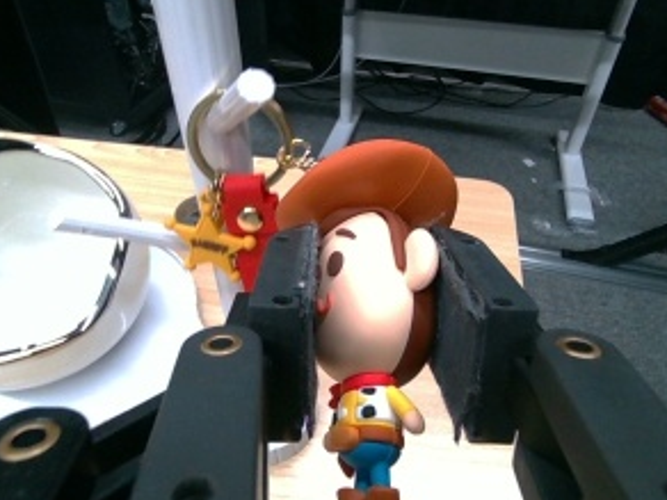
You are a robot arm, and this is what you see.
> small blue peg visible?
no
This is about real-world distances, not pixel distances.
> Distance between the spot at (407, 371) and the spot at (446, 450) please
7.7 inches
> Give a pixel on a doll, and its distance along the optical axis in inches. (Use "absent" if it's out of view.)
(366, 309), 3.5 inches
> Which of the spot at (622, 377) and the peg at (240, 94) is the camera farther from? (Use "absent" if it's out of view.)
the peg at (240, 94)
